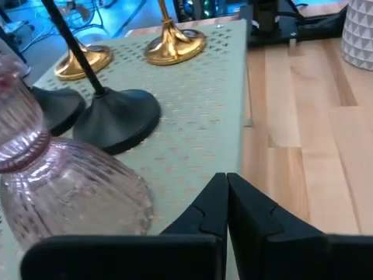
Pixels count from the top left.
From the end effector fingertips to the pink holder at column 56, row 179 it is 7.9 cm.
